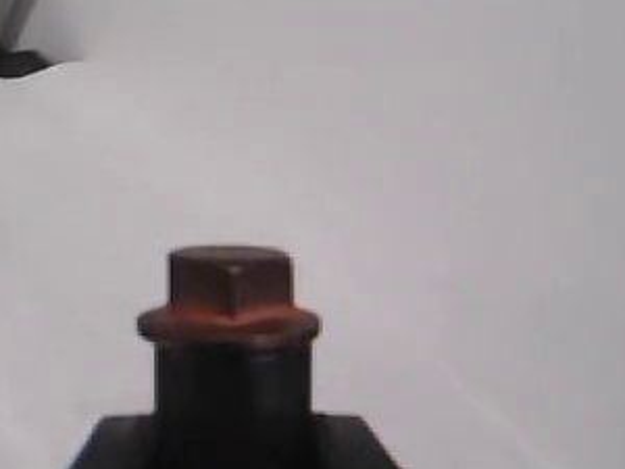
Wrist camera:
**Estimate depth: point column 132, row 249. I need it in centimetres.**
77cm.

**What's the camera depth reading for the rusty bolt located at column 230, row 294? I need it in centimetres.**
11cm.

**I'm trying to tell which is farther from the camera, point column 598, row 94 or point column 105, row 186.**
Point column 105, row 186.

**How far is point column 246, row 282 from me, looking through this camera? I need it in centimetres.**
11cm.

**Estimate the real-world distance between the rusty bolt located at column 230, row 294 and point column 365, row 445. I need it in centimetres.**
2cm.

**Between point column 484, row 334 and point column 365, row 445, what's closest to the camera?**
Point column 365, row 445.

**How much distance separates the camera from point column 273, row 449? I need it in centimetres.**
11cm.

